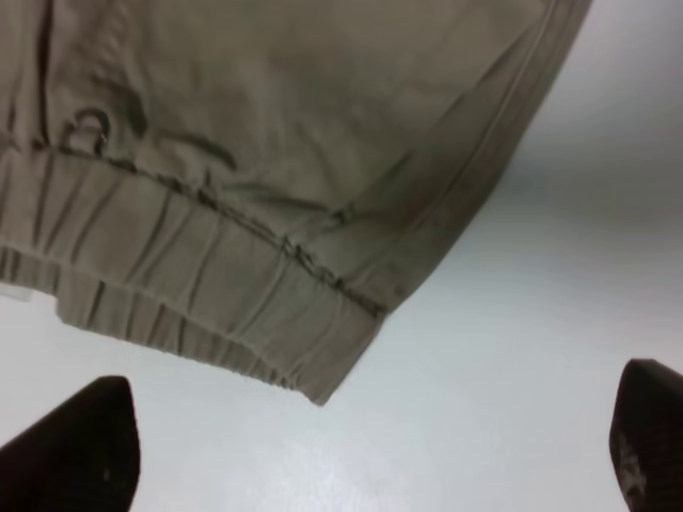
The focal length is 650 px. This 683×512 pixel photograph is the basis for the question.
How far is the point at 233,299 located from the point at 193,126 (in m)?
0.07

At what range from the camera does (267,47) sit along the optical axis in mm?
247

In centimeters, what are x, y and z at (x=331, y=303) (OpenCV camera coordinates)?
(-0.3, 1.8, 23.2)

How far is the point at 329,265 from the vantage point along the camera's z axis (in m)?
0.23

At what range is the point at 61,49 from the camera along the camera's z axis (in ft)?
0.84

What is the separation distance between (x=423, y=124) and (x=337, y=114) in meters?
0.03

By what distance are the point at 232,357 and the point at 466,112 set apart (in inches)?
4.85

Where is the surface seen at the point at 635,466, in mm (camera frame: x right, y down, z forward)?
(45, 33, 101)

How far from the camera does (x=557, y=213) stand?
9.30 inches

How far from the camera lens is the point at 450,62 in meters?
0.23

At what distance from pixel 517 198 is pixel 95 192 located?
154 mm

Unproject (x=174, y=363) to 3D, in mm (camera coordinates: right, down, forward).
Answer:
(-68, 45, 265)

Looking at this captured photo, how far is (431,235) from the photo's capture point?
23.4 centimetres

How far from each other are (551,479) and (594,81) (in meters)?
0.14

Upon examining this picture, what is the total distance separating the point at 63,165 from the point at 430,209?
0.14 metres

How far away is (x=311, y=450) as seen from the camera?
0.830ft

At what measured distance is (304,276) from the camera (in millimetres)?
232

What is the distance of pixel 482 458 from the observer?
0.787ft
